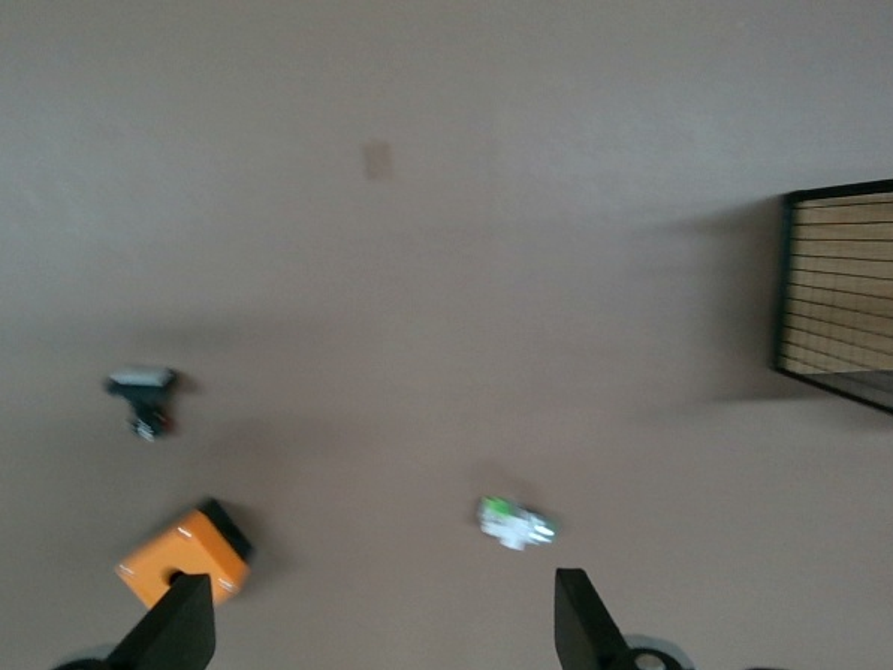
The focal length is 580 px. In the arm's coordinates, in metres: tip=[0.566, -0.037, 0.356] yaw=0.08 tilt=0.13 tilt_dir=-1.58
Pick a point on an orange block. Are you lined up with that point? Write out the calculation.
Orange block: pixel (180, 557)
Spot straight below the gripper: (416, 345)
Offset right in the picture ≈ -0.206 m
Offset up in the picture ≈ -0.170 m
Picture right, in the arm's axes = (cos(yaw), sin(yaw)) = (cos(0.08), sin(0.08)) = (0.997, 0.080)
Picture up, in the arm's axes = (-sin(yaw), cos(yaw)) = (-0.080, 0.997)
Move = offset right × picture right + offset up × picture up = -0.206 × (0.997, 0.080) + (-0.170) × (-0.080, 0.997) = (-0.192, -0.186) m
New position = tip + move = (0.566, -0.037) + (-0.192, -0.186) = (0.374, -0.223) m
Length of the move = √((-0.192)² + (-0.186)²) = 0.267 m
Lined up (within 0.02 m)? 0.267 ≥ 0.02, so no
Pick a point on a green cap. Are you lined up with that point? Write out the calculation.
Green cap: pixel (516, 525)
Spot straight below the gripper: (416, 345)
Offset right in the picture ≈ 0.088 m
Offset up in the picture ≈ -0.163 m
Picture right, in the arm's axes = (cos(yaw), sin(yaw)) = (cos(0.08), sin(0.08)) = (0.997, 0.080)
Picture up, in the arm's axes = (-sin(yaw), cos(yaw)) = (-0.080, 0.997)
Move = offset right × picture right + offset up × picture up = 0.088 × (0.997, 0.080) + (-0.163) × (-0.080, 0.997) = (0.101, -0.155) m
New position = tip + move = (0.566, -0.037) + (0.101, -0.155) = (0.667, -0.192) m
Length of the move = √(0.101² + (-0.155)²) = 0.185 m
Lined up (within 0.02 m)? 0.185 ≥ 0.02, so no
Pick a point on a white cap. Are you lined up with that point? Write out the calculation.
White cap: pixel (142, 392)
Spot straight below the gripper: (416, 345)
Offset right in the picture ≈ -0.236 m
Offset up in the picture ≈ -0.031 m
Picture right, in the arm's axes = (cos(yaw), sin(yaw)) = (cos(0.08), sin(0.08)) = (0.997, 0.080)
Picture up, in the arm's axes = (-sin(yaw), cos(yaw)) = (-0.080, 0.997)
Move = offset right × picture right + offset up × picture up = -0.236 × (0.997, 0.080) + (-0.031) × (-0.080, 0.997) = (-0.233, -0.050) m
New position = tip + move = (0.566, -0.037) + (-0.233, -0.050) = (0.333, -0.087) m
Length of the move = √((-0.233)² + (-0.050)²) = 0.238 m
Lined up (within 0.02 m)? 0.238 ≥ 0.02, so no
